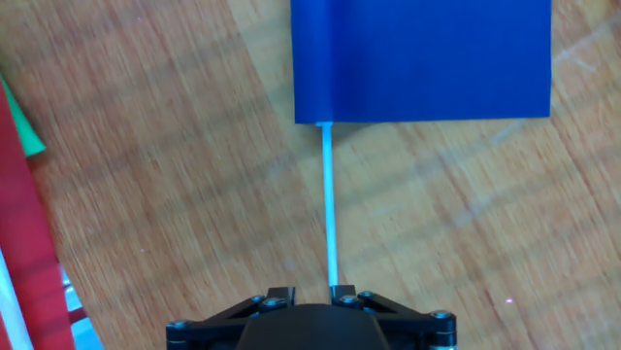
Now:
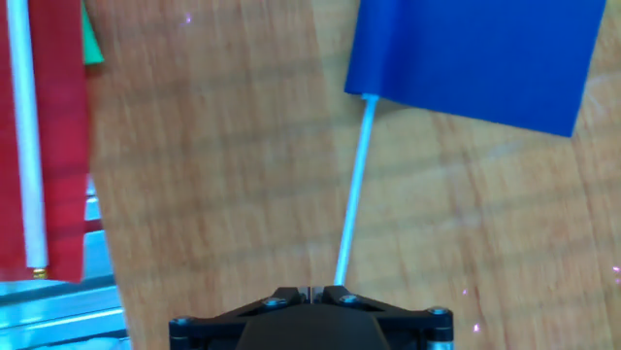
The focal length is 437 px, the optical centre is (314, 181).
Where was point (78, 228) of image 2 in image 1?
[62, 321]
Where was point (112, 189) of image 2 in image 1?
[85, 275]
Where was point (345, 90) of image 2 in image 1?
[297, 122]
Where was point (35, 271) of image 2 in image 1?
out of view
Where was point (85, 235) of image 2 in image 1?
[72, 326]
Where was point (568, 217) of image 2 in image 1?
[566, 198]
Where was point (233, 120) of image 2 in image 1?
[192, 177]
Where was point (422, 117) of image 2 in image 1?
[387, 129]
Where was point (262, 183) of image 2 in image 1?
[236, 235]
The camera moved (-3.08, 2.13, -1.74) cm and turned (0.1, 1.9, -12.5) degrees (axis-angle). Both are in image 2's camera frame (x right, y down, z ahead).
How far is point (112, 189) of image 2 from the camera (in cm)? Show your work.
In image 1: (85, 275)
Lens distortion: small
With the camera's turn undone = (85, 275) rotated by (-0.1, -1.9, 12.5) degrees = (51, 223)
Disparity in x = 51 - 112 = -61 px
Pixels from centre = 51 - 314 = -263 px
Depth = (focal length * move right - pixels from centre * move ahead) / disparity = (437 * (-3.08) - (-263) * (-1.74)) / (-61) = (-1345.96 - 457.62) / (-61) = -1803.58 / (-61) = 29.6 cm
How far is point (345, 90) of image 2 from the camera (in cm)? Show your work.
In image 1: (297, 122)
Lens distortion: small
With the camera's turn undone = (297, 122) rotated by (-0.1, -1.9, 12.5) degrees = (296, 119)
Disparity in x = 296 - 345 = -49 px
Pixels from centre = 296 - 314 = -18 px
Depth = (focal length * move right - pixels from centre * move ahead) / disparity = (437 * (-3.08) - (-18) * (-1.74)) / (-49) = (-1345.96 - 31.32) / (-49) = -1377.28 / (-49) = 28.1 cm
